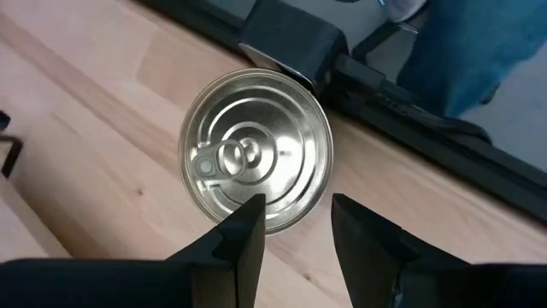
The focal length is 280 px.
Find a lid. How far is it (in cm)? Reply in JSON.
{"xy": [255, 142], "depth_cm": 13.7}
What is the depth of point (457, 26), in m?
0.136
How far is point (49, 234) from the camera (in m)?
0.207
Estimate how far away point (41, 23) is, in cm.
26.1
